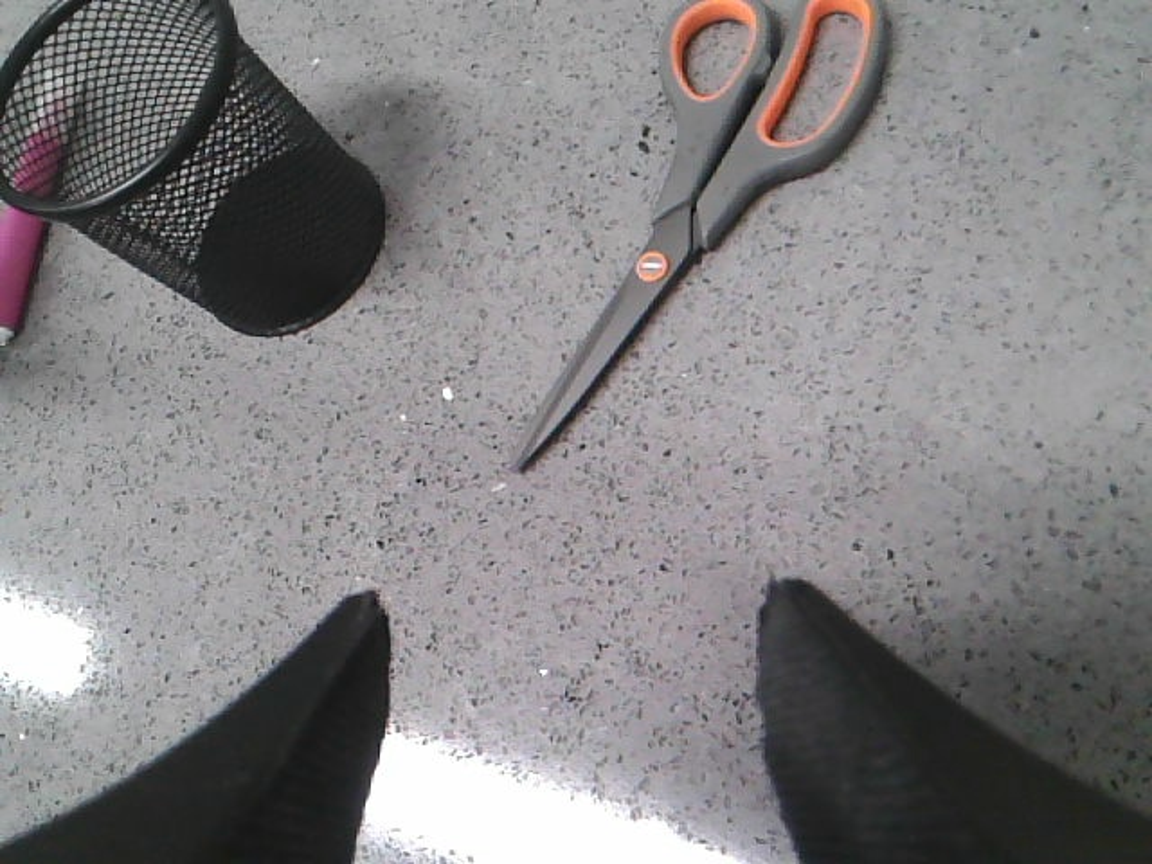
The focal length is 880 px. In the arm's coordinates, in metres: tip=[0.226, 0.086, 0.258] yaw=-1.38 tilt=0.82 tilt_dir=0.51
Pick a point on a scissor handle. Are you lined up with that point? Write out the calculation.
Scissor handle: at (758, 162)
Spot straight below the gripper: (754, 719)
Offset right in the image ≈ 0.021 m
Offset up in the image ≈ 0.169 m
Image right, in the arm's axes = (cos(yaw), sin(yaw)) = (cos(-1.38), sin(-1.38)) = (0.190, -0.982)
Image up, in the arm's axes = (-sin(yaw), cos(yaw)) = (0.982, 0.190)
Move = offset right * image right + offset up * image up = 0.021 * (0.190, -0.982) + 0.169 * (0.982, 0.190) = (0.170, 0.011) m
New position = tip + move = (0.226, 0.086) + (0.170, 0.011) = (0.396, 0.097) m
Distance to move = sqrt(0.170^2 + 0.011^2) = 0.170 m
Lined up (within 0.02 m)? 0.170 >= 0.02, so no
